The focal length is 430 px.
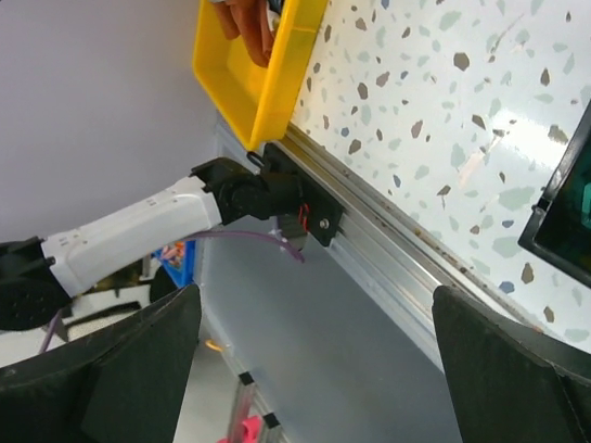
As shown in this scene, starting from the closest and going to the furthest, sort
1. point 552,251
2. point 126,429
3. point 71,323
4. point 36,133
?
1. point 126,429
2. point 552,251
3. point 36,133
4. point 71,323

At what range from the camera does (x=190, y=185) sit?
537mm

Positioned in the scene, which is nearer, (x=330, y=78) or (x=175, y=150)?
(x=330, y=78)

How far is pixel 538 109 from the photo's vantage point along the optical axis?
34.0 centimetres

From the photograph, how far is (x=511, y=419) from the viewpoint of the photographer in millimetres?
84

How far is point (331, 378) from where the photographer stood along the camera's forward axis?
65.4 cm

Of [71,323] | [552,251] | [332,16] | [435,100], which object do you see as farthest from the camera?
[71,323]

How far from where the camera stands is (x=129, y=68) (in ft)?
2.329

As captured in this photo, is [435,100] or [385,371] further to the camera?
[385,371]

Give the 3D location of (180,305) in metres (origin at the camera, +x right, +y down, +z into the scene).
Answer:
(-0.034, 0.025, 0.127)

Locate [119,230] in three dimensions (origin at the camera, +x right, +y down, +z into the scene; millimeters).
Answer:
(-191, 10, 474)

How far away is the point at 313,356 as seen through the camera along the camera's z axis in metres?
0.686

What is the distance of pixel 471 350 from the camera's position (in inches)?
4.18

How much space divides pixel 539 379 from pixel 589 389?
1.5cm

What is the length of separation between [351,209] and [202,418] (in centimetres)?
217.3

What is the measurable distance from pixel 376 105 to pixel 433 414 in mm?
366

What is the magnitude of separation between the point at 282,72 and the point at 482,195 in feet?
1.007

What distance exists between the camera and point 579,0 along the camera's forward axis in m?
0.305

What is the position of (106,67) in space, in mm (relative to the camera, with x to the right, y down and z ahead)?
(-295, -240, 692)

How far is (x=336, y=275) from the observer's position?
600 millimetres

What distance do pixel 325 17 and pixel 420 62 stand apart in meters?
0.169

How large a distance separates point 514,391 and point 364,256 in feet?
1.528

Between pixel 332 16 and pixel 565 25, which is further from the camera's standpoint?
pixel 332 16
